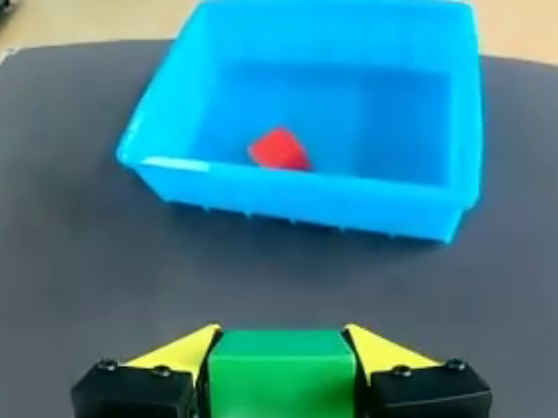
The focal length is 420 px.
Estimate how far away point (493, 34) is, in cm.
129.8
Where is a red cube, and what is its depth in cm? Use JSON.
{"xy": [274, 148], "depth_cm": 29.2}
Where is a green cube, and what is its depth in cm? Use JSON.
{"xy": [281, 401], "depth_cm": 8.8}
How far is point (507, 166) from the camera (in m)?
0.283
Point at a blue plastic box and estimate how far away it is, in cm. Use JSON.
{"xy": [278, 202], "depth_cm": 26.5}
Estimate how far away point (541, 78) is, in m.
0.317
